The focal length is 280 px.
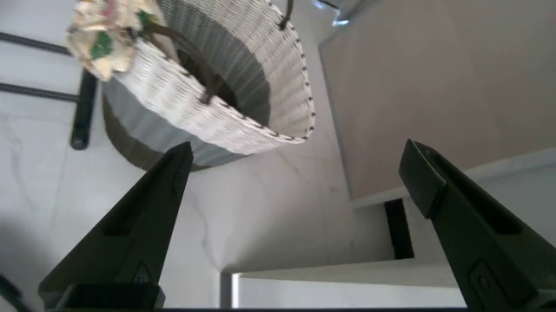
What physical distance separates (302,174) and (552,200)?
0.711 meters

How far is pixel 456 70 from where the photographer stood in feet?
2.882

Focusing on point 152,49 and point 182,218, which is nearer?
point 152,49

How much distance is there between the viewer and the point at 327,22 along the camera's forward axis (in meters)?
1.442

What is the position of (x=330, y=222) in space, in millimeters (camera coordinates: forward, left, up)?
(1077, -209, -253)

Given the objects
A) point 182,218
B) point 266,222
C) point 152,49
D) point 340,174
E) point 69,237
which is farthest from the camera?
point 340,174

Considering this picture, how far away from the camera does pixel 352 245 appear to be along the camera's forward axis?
109.8 centimetres

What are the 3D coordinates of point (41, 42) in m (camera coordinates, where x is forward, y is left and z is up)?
(0.751, 0.635, 0.308)

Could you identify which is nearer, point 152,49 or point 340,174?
point 152,49

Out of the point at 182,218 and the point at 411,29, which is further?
the point at 411,29

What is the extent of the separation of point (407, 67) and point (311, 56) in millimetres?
462

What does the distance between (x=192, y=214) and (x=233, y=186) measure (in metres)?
0.158

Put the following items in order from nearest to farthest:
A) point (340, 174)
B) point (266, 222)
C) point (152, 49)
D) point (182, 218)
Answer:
1. point (152, 49)
2. point (182, 218)
3. point (266, 222)
4. point (340, 174)

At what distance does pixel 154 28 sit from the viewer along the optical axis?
1.219 ft

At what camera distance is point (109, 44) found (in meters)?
0.413

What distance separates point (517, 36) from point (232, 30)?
778mm

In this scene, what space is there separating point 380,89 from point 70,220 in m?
1.075

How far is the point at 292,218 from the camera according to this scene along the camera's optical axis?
0.994 m

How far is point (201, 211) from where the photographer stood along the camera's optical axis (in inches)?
32.96

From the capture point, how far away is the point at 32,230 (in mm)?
626

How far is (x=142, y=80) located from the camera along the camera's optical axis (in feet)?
1.535

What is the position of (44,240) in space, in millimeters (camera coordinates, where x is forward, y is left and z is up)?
(632, 526, -192)

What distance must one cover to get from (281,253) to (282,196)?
19.3 centimetres
